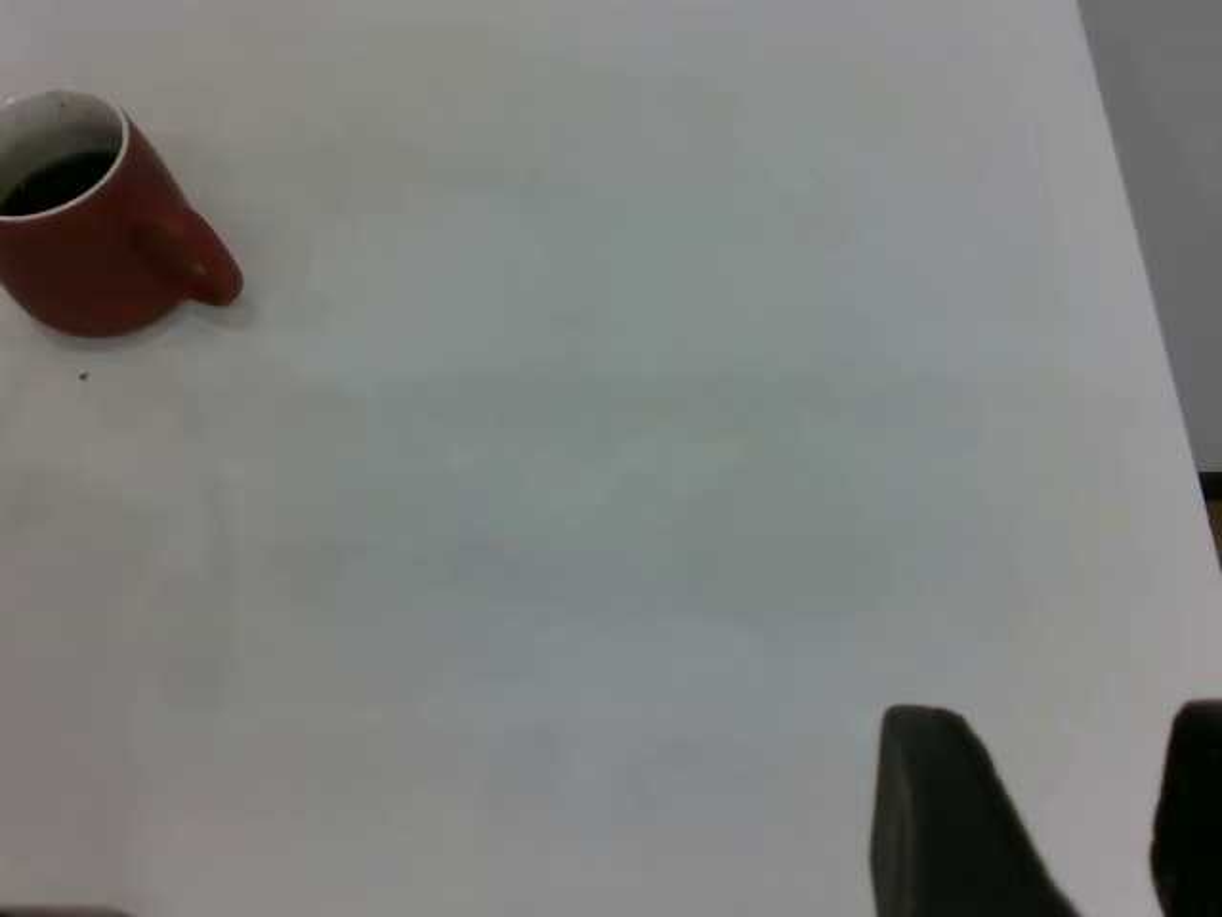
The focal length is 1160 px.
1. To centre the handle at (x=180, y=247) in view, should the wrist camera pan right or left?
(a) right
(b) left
(b) left
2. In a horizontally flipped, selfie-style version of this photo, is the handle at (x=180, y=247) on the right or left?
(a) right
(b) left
(a) right
